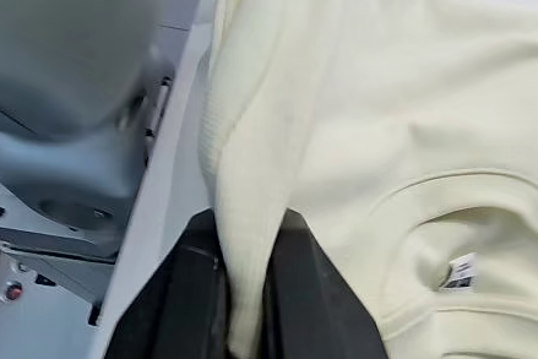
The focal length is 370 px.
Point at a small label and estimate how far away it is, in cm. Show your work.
Pixel: (462, 273)
Opposite edges: (456, 258), (458, 289)
Size in pixels = √((458 - 456)² + (289 - 258)²) = 31 px
True size ≈ 1.2 cm
Depth = focal length × true size / size in pixels = 370 × 1.2 / 31 = 14.3 cm
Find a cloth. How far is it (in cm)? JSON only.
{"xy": [451, 141], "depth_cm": 16.7}
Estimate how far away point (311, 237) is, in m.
0.069
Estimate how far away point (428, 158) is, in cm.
16.3
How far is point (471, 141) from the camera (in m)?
0.169
